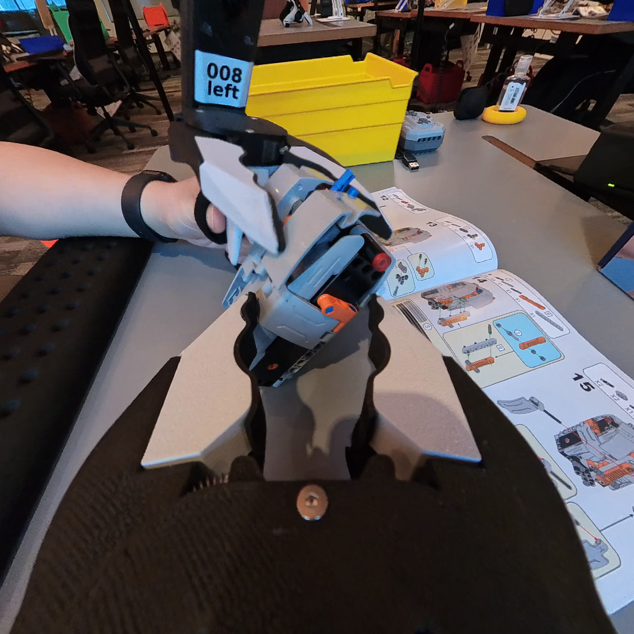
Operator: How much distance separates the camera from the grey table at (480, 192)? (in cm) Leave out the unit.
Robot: 33.6
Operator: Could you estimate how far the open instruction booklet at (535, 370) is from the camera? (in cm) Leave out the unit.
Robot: 17.5
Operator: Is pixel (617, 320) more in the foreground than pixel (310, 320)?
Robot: no
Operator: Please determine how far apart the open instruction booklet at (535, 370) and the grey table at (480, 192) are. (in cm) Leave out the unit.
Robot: 25.9
